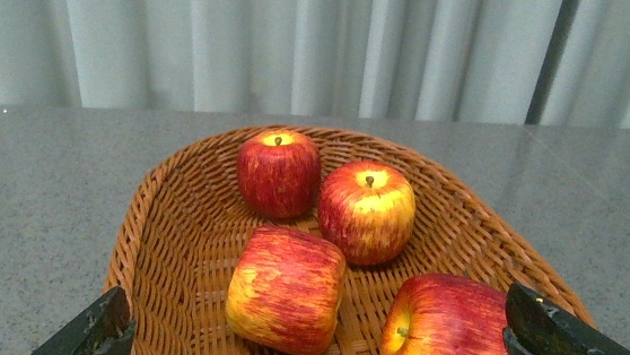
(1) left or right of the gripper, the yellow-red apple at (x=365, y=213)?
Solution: right
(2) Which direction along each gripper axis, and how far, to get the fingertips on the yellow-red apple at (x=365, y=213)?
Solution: 2.2 inches right / 3.5 inches down / 6.9 inches forward
